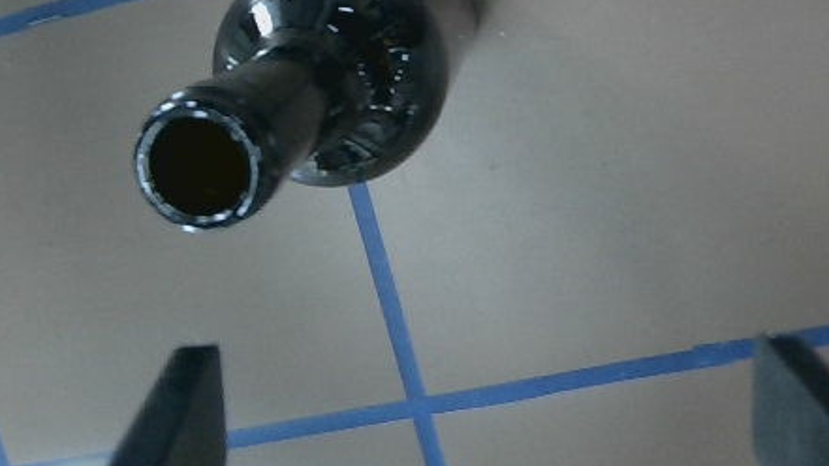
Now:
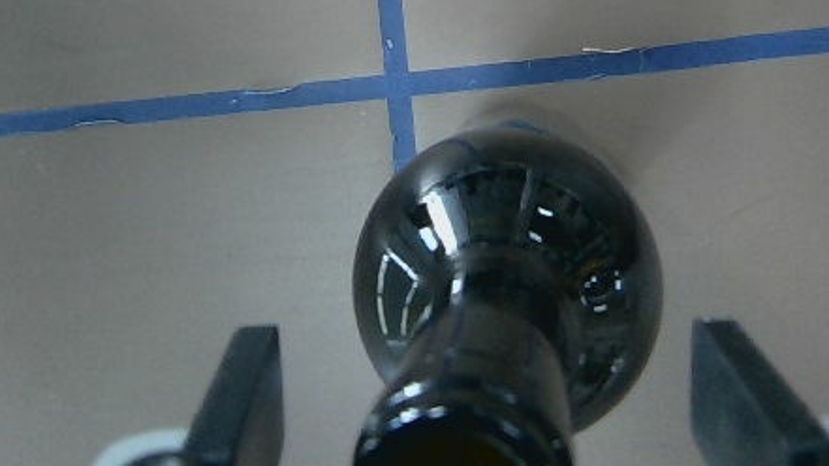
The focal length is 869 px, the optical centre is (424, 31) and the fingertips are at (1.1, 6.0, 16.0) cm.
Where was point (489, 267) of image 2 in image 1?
[289, 50]
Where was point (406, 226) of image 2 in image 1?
[241, 35]
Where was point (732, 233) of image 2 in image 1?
[586, 26]
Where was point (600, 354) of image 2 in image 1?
[400, 103]
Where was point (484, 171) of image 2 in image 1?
out of view
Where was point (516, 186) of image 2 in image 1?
out of view
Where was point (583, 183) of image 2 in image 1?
out of view
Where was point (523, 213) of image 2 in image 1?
[326, 10]
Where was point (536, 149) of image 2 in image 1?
out of view
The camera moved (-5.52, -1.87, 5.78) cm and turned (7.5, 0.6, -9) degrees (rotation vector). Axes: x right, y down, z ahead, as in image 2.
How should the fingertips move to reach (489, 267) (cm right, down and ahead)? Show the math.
Same point in image 1: (289, 50)
Lens distortion: small
Without the rotation = (289, 50) rotated by (-7.5, -0.6, 9) degrees = (268, 142)
Parallax in x = 268 - 489 = -221 px
Pixels from centre = 268 - 424 = -156 px
Depth = (focal length · move right - pixels from centre · move ahead) / parallax = (869 · (-5.52) - (-156) · 5.78) / (-221) = (-4796.88 - (-901.68)) / (-221) = -3895.2 / (-221) = 17.6 cm
Right of the camera = (x - centre x) · depth / focal length = (489 - 424) · 17.6 / 869 = 1.3 cm
Down from the camera = (y - centre y) · depth / focal length = (267 - 31) · 17.6 / 869 = 4.8 cm
From the fingertips = (right, down, depth) - fingertips = (1.3, 4.8, 17.6) - (1.1, 6.0, 16.0) = (0.2, -1.2, 1.6) cm
Would the fingertips close on that exact spot? no
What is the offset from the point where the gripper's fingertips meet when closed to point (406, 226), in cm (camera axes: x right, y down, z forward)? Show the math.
Same point in image 1: (241, 35)
Lens distortion: small
Without the rotation = (241, 35) rotated by (-7.5, -0.6, 9) degrees = (223, 119)
Parallax in x = 223 - 406 = -183 px
Pixels from centre = 223 - 424 = -201 px
Depth = (focal length · move right - pixels from centre · move ahead) / parallax = (869 · (-5.52) - (-201) · 5.78) / (-183) = (-4796.88 - (-1161.78)) / (-183) = -3635.1 / (-183) = 19.9 cm
Right of the camera = (x - centre x) · depth / focal length = (406 - 424) · 19.9 / 869 = -0.4 cm
Down from the camera = (y - centre y) · depth / focal length = (226 - 31) · 19.9 / 869 = 4.5 cm
From the fingertips = (right, down, depth) - fingertips = (-0.4, 4.5, 19.9) - (1.1, 6.0, 16.0) = (-1.5, -1.5, 3.9) cm
Would the fingertips close on that exact spot? no
